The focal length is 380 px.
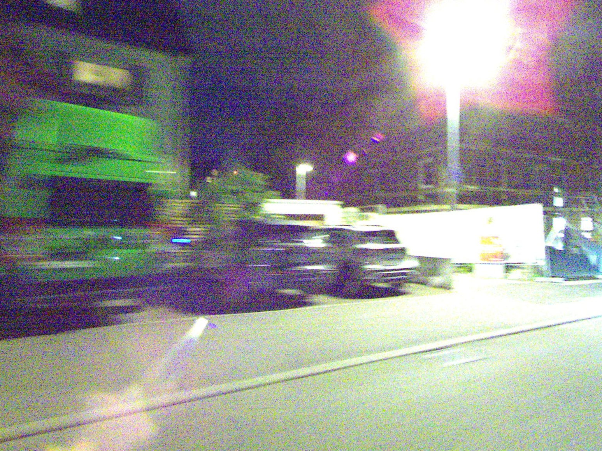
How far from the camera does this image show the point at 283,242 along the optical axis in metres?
7.32

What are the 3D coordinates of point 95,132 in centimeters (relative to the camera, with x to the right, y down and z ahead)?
(-301, -131, 554)

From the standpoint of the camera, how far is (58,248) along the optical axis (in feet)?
16.7

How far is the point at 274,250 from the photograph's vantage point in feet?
23.4

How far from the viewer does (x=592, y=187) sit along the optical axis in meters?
26.0

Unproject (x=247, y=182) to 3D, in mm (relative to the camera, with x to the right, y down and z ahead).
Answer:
(-1773, -1369, 12592)

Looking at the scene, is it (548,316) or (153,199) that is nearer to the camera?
(153,199)

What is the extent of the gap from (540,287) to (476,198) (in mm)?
10028

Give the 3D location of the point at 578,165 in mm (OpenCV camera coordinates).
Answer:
(17806, -3736, 25096)

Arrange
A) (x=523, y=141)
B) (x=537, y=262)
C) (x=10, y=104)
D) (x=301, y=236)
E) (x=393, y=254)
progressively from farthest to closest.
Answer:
(x=523, y=141) → (x=537, y=262) → (x=393, y=254) → (x=301, y=236) → (x=10, y=104)

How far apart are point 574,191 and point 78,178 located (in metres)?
24.9

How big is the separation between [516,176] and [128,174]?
19.6 m

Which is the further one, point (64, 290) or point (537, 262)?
point (537, 262)

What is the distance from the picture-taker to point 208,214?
11.9 metres

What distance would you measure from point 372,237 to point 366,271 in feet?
3.05

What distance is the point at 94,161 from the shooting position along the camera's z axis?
213 inches

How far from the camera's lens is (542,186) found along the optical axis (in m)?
23.2

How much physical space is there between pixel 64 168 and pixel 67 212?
1.91ft

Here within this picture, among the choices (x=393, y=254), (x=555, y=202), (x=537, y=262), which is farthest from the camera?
(x=555, y=202)

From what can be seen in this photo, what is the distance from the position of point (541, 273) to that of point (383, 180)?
11.4m

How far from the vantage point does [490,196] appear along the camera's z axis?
20.2 m

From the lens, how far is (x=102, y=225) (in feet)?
17.9

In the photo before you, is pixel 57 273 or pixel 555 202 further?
pixel 555 202
